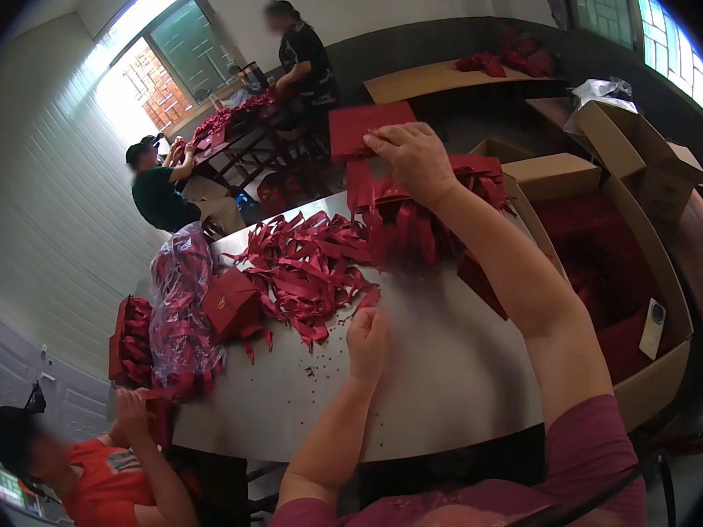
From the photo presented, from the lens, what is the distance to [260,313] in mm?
600

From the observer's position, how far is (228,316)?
56.4cm

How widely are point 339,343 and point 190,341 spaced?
0.37m

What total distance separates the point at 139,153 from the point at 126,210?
0.43 meters

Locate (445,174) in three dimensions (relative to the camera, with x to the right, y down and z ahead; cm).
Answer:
(12.3, -11.7, 32.6)

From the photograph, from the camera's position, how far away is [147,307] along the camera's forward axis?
710 millimetres

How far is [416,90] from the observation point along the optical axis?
4.979 ft

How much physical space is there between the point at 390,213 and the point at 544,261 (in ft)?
0.95

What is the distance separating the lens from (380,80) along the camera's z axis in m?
1.87

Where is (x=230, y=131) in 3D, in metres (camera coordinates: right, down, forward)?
(-0.778, -0.871, 1.477)

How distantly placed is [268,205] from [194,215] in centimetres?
59.4

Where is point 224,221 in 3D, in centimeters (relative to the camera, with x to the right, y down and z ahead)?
(-94.0, -32.5, 183.7)

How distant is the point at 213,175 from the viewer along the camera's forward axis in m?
2.00

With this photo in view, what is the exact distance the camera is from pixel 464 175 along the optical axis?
44.7cm

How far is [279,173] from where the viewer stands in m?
1.84

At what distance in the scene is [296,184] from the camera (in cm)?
182.7
